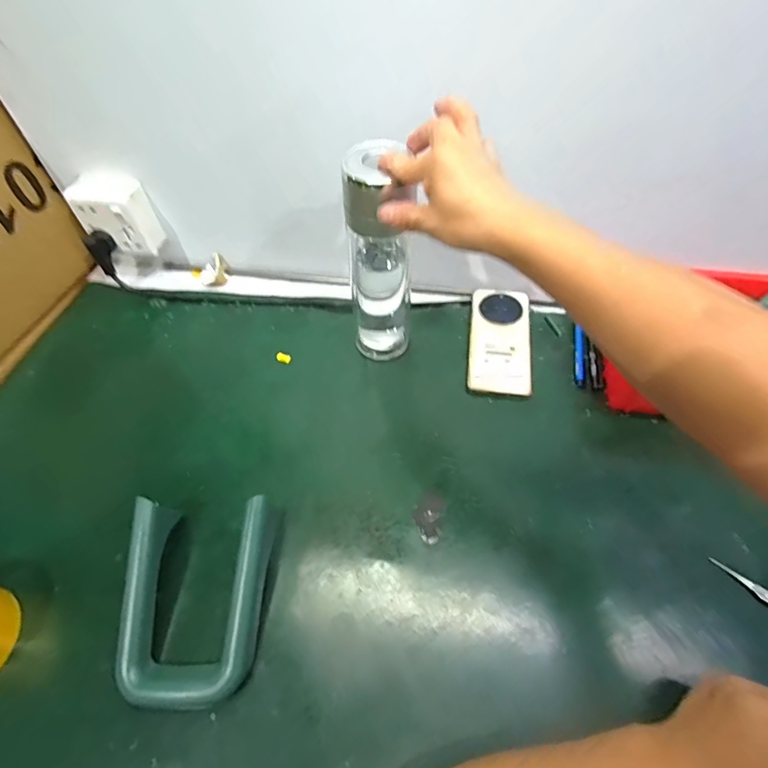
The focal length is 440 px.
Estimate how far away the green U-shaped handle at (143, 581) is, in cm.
37.8
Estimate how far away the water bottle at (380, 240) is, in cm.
48.3
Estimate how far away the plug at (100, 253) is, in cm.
60.5
